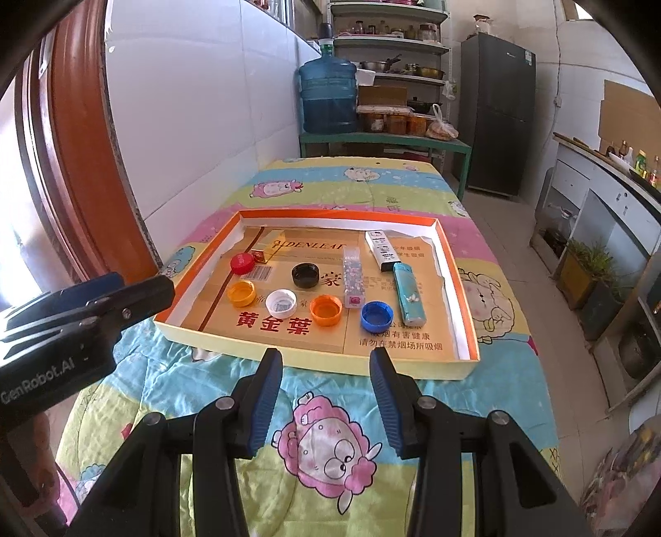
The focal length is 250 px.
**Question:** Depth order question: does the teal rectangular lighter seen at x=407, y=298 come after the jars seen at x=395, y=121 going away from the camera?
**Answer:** No

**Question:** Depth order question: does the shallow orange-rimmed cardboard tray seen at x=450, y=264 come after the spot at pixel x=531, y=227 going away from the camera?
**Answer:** No

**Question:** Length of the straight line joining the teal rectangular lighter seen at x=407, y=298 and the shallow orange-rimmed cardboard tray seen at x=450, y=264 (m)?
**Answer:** 0.072

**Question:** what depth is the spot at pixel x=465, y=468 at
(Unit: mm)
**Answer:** 135

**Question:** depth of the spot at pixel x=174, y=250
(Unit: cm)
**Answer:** 37.3

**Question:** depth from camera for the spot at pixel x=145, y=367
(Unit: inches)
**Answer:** 8.2

